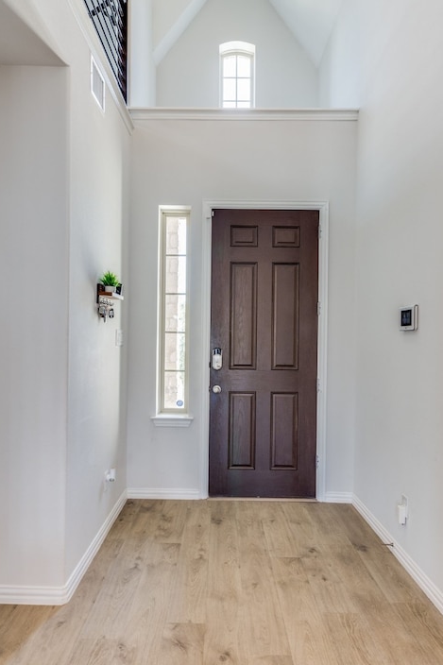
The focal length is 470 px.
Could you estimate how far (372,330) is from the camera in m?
3.13

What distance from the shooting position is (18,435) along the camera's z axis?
2145 millimetres

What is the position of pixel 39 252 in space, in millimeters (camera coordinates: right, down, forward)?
(-820, -359, 2131)

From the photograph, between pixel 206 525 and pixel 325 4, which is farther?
pixel 325 4

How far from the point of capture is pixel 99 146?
2658mm

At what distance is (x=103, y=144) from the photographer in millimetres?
2738

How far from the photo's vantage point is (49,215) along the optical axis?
214cm

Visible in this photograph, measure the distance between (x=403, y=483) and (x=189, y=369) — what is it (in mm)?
1672

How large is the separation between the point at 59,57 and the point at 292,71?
422 centimetres

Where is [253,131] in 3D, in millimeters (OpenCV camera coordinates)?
(240, -1492, 3511)

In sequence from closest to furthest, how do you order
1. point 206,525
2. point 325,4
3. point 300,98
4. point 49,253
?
point 49,253 → point 206,525 → point 325,4 → point 300,98

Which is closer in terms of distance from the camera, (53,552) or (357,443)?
(53,552)

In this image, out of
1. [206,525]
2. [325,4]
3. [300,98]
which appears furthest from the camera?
[300,98]

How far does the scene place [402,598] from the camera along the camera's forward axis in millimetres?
2206

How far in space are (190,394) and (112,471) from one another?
837 millimetres

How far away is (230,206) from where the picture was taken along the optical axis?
11.6ft

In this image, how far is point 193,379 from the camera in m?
3.53

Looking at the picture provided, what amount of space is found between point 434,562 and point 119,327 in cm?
226

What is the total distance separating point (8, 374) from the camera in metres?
2.15

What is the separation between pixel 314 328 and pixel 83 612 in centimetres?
233

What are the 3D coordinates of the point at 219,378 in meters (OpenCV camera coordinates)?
(-0.01, 0.34, 3.54)

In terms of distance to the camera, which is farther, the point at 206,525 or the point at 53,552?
the point at 206,525

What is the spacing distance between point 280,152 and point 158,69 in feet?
9.43
